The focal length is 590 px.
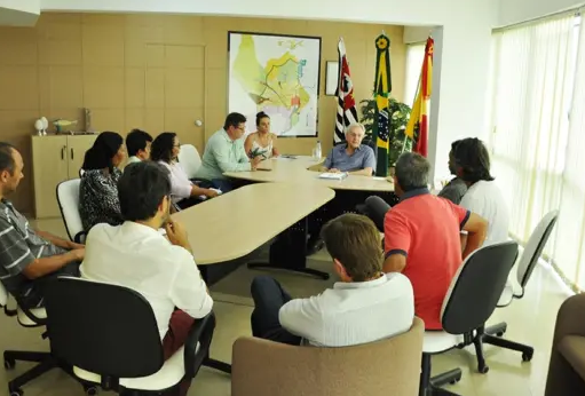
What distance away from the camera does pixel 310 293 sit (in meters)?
4.62

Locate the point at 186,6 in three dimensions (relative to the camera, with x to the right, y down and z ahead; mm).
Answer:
(-1083, -1950, 5995)

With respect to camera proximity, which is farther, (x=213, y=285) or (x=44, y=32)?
(x=44, y=32)

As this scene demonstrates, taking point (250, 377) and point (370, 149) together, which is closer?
point (250, 377)

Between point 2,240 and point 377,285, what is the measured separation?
1741 millimetres

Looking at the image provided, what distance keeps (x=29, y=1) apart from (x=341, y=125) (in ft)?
12.2

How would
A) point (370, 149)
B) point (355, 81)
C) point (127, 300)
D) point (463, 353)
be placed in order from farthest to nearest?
point (355, 81) > point (370, 149) > point (463, 353) > point (127, 300)

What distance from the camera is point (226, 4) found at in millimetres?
6061

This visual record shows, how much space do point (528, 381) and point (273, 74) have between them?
589 centimetres

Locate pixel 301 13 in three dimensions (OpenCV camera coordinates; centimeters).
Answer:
(9, -193, 620)

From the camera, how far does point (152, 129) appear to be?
787cm

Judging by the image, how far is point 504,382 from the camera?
10.8ft

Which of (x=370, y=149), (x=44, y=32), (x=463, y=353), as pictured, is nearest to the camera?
(x=463, y=353)

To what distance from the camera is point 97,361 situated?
2.19m

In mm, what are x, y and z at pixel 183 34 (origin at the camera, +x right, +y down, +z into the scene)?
(-1437, -2154, 7783)

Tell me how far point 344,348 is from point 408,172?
3.87 feet

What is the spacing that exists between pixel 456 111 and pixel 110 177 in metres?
4.29

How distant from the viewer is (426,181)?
9.40ft

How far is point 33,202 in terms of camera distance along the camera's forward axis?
725 cm

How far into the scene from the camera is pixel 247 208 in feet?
13.1

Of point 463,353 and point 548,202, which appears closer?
point 463,353

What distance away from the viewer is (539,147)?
18.2ft

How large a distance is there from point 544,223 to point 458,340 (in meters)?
0.93
